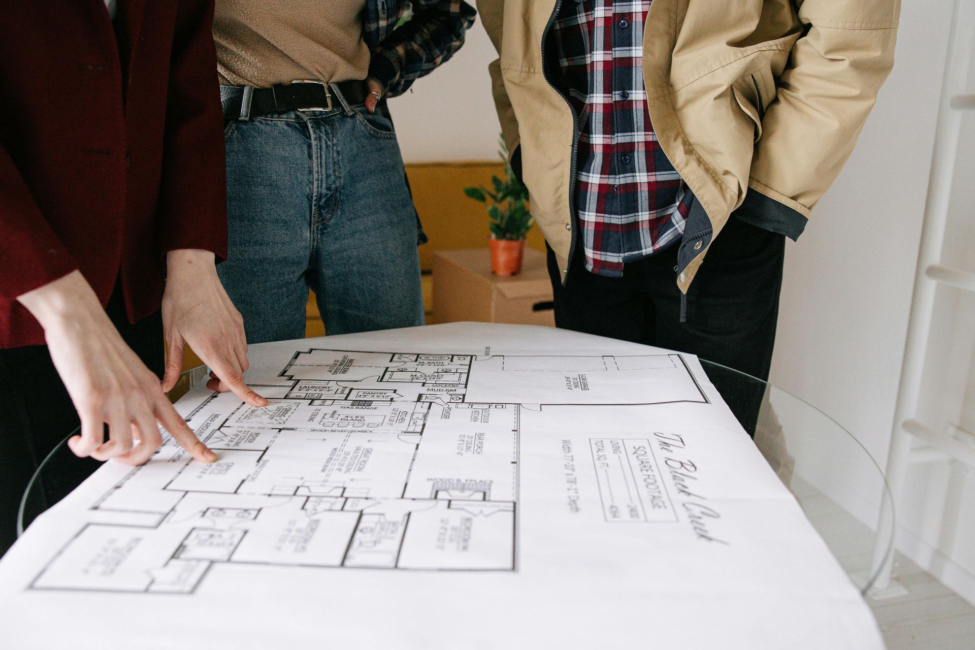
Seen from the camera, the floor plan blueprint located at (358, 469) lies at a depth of 1.00 meters.
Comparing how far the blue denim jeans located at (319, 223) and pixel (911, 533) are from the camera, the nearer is the blue denim jeans located at (319, 223).
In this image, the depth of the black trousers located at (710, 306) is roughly 1.52 meters.
